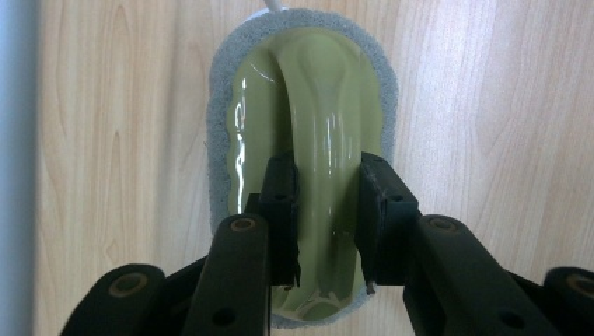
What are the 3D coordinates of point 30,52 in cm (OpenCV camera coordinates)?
(-21.4, -9.3, 24.3)

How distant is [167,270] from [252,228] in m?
0.220

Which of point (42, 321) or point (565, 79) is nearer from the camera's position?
point (565, 79)

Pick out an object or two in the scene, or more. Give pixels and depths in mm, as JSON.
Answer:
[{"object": "scrubbing brush", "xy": [308, 126], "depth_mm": 93}]

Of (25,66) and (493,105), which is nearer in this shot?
(493,105)

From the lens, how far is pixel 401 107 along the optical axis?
21.7 centimetres

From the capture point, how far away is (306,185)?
0.093m

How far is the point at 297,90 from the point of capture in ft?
0.310

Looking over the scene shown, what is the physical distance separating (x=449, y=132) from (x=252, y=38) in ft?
0.530

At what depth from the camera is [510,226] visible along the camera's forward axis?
0.218 m

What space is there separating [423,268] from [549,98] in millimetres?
211

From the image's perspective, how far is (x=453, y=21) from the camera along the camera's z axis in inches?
8.14

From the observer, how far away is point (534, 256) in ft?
0.715

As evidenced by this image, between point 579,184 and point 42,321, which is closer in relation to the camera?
point 579,184

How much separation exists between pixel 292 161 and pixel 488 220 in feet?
0.623

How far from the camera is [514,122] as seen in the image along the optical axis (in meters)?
0.210

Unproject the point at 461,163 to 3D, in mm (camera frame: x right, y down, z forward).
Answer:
(118, -4, 217)

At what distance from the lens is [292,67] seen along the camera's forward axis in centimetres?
9.6
